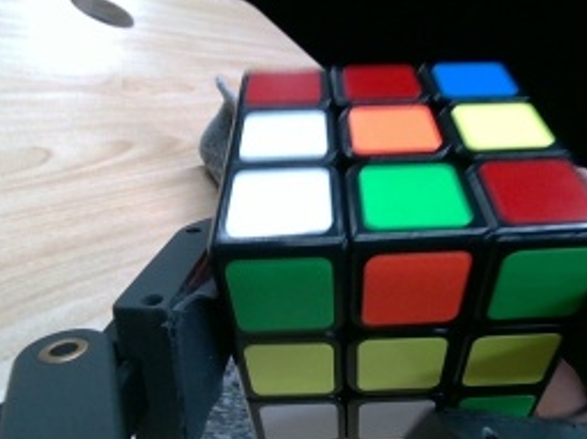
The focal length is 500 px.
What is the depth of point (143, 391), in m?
0.07
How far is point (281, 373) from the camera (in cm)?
8.5
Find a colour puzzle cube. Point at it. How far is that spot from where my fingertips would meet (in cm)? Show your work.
Where the fingertips would meet: at (386, 250), depth ≈ 11.2 cm
Colour puzzle cube: at (415, 233), depth ≈ 6.8 cm
Ahead = object depth − fingertip depth = 6.8 − 11.2 = -4.4 cm
Right of the fingertips ≈ 0.0 cm
Down from the fingertips ≈ -0.3 cm
Distance = √(ahead² + right² + down²) = √((-4.4)² + 0.0² + (-0.3)²) = 4.4 cm
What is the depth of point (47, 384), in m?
0.06
